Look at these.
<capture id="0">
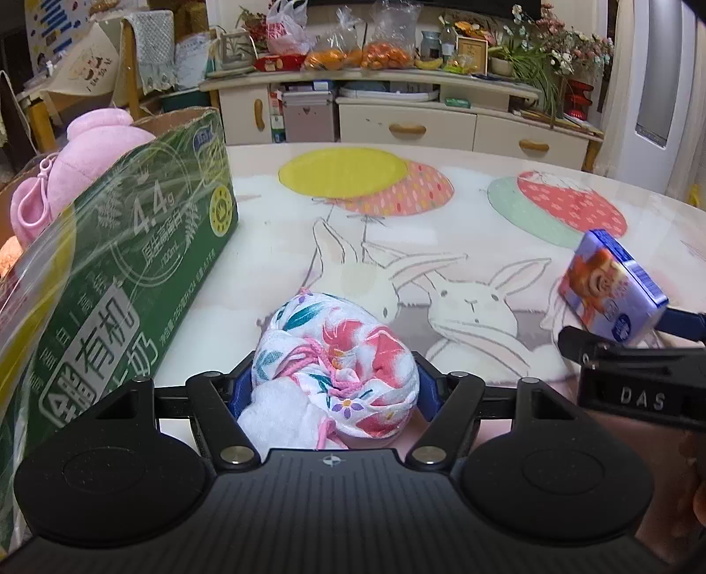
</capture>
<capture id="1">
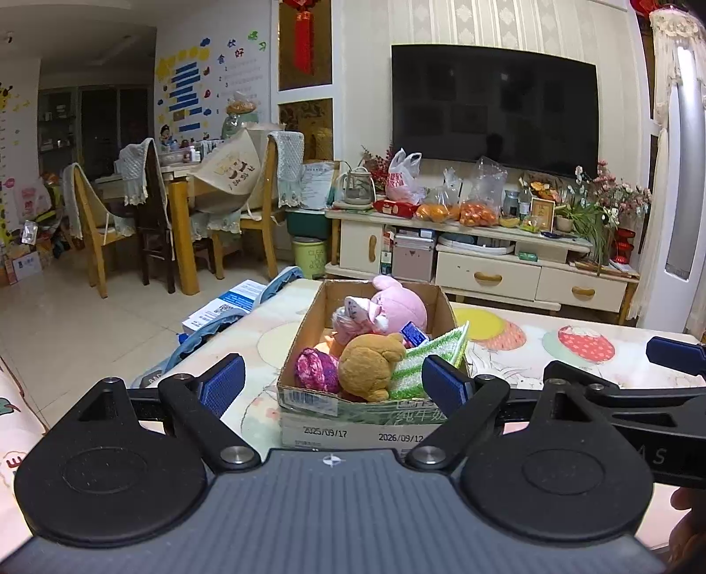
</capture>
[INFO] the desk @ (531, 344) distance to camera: 0.518 meters
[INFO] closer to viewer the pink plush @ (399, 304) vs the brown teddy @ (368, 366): The brown teddy
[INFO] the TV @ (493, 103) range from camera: 1.324 meters
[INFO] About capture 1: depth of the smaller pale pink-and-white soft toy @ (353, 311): 0.400 meters
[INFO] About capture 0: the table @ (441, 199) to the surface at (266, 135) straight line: 1.156 meters
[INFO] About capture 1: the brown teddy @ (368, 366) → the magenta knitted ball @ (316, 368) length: 0.066 meters
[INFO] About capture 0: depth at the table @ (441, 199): 0.242 meters
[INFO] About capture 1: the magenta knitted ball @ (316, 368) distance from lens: 0.369 meters
